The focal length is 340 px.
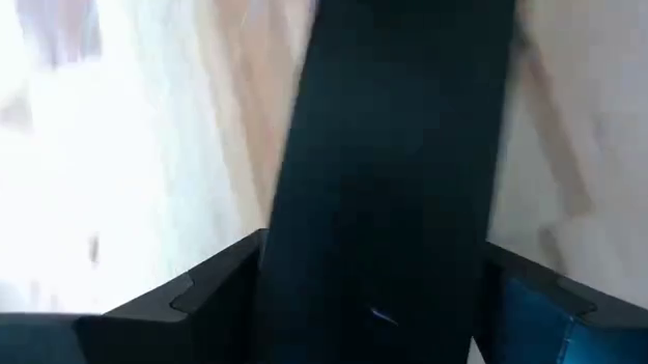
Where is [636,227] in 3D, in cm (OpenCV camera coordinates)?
(10.7, 1.6, 11.3)

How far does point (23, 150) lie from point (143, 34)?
83 mm

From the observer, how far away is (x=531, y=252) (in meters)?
0.12

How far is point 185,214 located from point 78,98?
0.08 m

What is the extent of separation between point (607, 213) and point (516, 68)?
0.06 meters

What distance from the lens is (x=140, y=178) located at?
0.15 metres

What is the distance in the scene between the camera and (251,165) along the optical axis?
14.1 cm

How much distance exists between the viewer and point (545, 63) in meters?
0.12

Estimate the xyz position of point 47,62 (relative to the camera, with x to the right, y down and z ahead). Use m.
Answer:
(-0.136, -0.059, 0.165)

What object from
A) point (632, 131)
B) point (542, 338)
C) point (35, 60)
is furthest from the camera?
point (35, 60)

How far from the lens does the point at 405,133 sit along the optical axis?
86 millimetres

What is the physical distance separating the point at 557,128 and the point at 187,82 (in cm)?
15.0

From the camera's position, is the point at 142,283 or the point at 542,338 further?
the point at 142,283

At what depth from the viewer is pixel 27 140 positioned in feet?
0.53

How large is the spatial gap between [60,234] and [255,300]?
0.13m

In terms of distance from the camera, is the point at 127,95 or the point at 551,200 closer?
the point at 551,200

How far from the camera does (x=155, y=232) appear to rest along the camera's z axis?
14.6 centimetres

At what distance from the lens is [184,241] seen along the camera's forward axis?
0.14 meters

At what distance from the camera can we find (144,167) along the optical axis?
0.15m

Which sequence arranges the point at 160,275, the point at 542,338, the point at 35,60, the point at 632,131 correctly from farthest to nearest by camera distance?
the point at 35,60 > the point at 160,275 > the point at 632,131 > the point at 542,338

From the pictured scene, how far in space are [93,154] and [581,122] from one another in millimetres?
203

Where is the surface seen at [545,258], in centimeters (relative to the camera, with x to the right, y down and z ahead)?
(7.8, 2.7, 11.7)

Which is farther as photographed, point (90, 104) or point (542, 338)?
point (90, 104)
